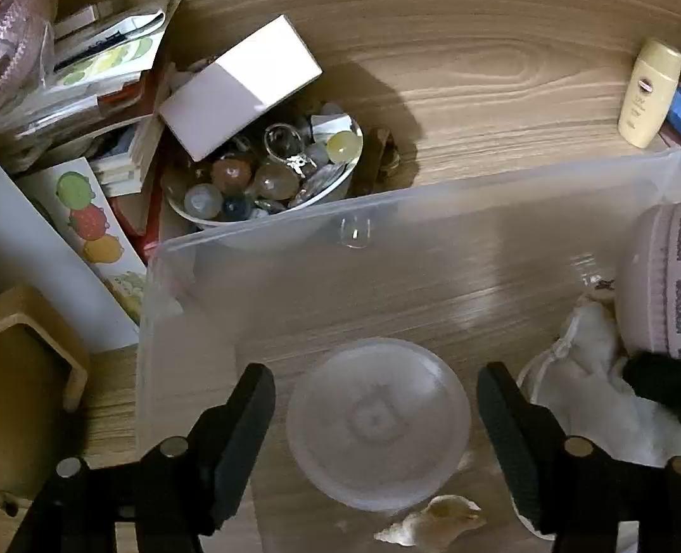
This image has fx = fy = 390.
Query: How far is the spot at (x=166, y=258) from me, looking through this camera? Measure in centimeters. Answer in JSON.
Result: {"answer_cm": 13.0}
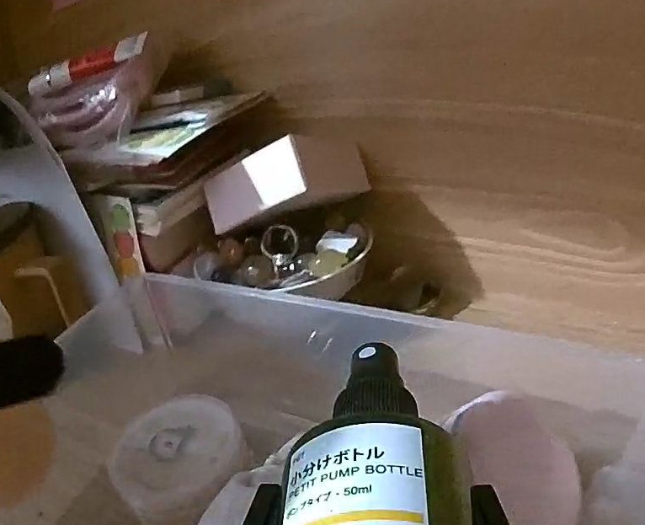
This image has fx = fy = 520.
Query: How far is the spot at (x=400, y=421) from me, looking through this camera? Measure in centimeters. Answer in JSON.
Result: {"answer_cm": 9.6}
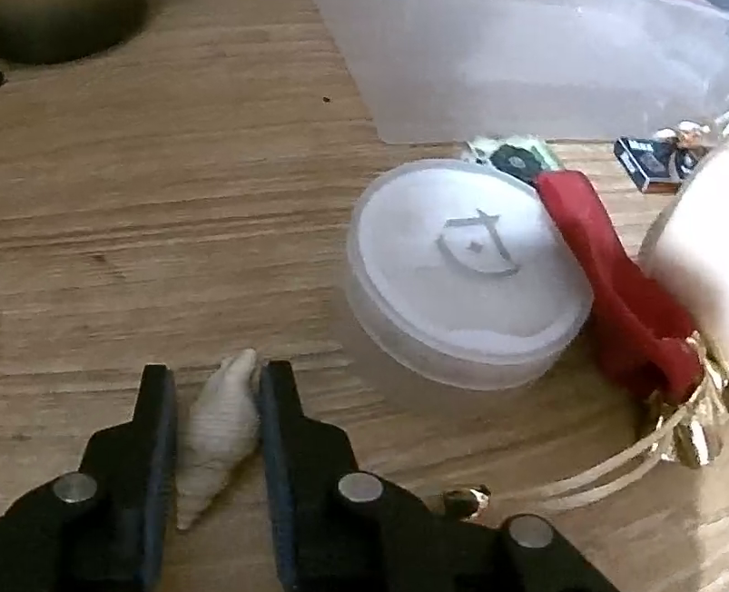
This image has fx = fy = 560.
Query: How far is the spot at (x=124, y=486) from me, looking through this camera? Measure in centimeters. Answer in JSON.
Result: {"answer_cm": 7.8}
